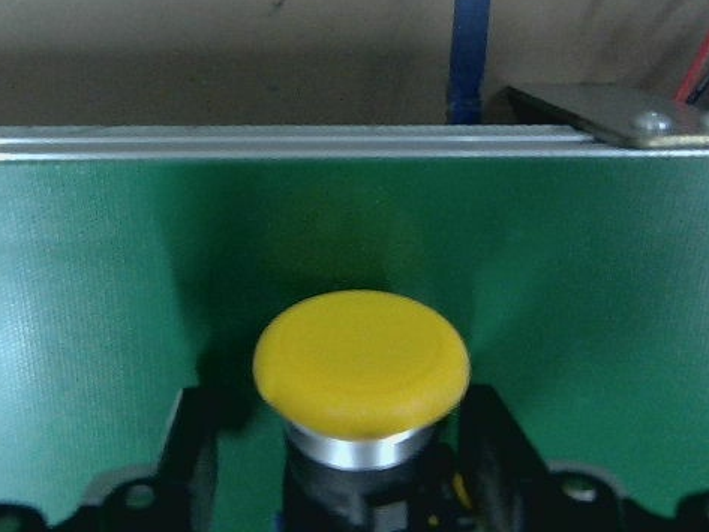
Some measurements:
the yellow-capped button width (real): 4.0 cm
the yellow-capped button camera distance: 12.6 cm
